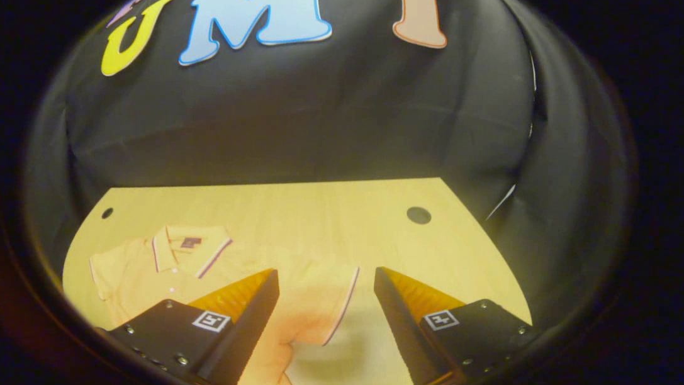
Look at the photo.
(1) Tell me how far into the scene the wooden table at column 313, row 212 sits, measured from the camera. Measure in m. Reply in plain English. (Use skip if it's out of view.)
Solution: Around 0.411 metres.
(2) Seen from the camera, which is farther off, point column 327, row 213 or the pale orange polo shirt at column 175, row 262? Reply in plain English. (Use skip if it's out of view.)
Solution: Point column 327, row 213.
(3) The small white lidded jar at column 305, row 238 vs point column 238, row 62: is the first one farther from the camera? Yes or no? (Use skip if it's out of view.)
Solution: skip
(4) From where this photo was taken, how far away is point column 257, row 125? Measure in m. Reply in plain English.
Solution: About 0.409 metres from the camera.
